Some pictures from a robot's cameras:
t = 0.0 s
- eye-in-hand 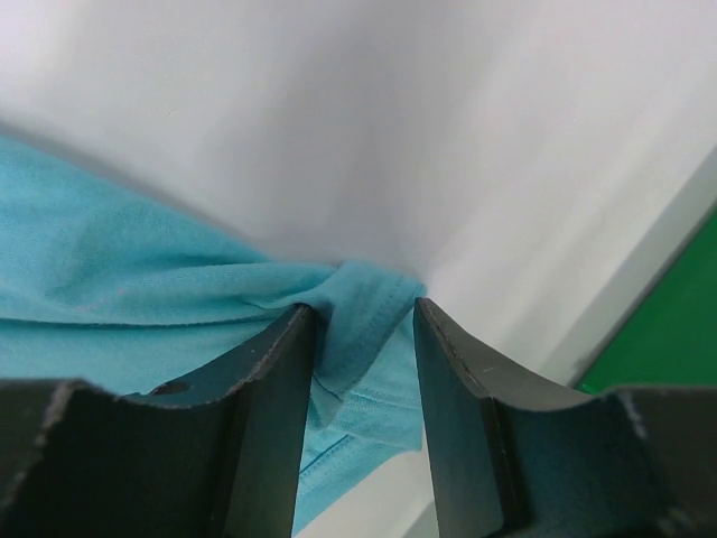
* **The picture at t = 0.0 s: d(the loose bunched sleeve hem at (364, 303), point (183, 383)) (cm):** 8.3
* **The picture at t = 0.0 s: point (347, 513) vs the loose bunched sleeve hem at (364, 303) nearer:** loose bunched sleeve hem at (364, 303)
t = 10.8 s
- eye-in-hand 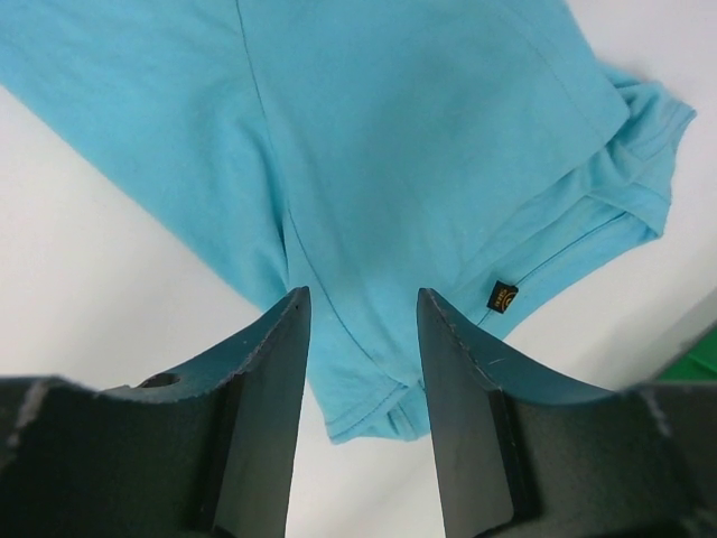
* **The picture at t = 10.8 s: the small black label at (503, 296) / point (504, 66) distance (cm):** 11.7
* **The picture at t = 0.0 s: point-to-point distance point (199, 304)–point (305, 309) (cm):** 3.3
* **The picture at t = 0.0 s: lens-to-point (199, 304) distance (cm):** 13.0
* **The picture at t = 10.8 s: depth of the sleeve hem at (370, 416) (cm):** 22.5
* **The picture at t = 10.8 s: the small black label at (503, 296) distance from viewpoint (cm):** 23.8
